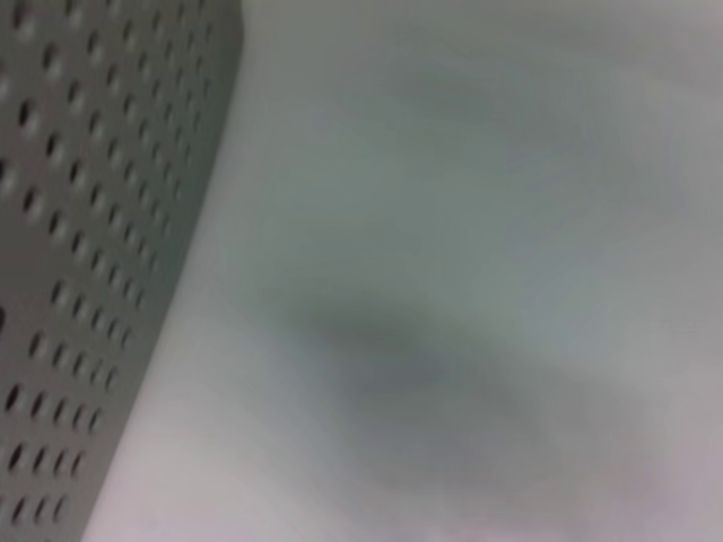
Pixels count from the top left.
Q1. How far is the spot at (x=191, y=174) from me, looking through this camera in cm? Format: JSON
A1. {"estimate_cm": 20.4}

Q2. How far is the spot at (x=197, y=303) from me, looking through this camera in cm? Format: JSON
A2. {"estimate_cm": 22.3}

Q3. How far is the spot at (x=259, y=148) from me, looking through this camera in cm? Format: JSON
A3. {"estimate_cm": 24.2}

Q4. How far is the spot at (x=493, y=509) from me, looking through this camera in cm? Format: JSON
A4. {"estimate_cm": 20.2}

Q5. How far is the spot at (x=655, y=323) from me, looking through this camera in cm? Format: JSON
A5. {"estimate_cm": 22.2}

Q6. How far is the spot at (x=98, y=335) from me, looking through this camera in cm? Format: JSON
A6. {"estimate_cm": 16.2}

Q7. In the actual world, the spot at (x=655, y=323) is how far from the spot at (x=98, y=335) in cm? Format: JSON
A7. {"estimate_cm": 16.7}

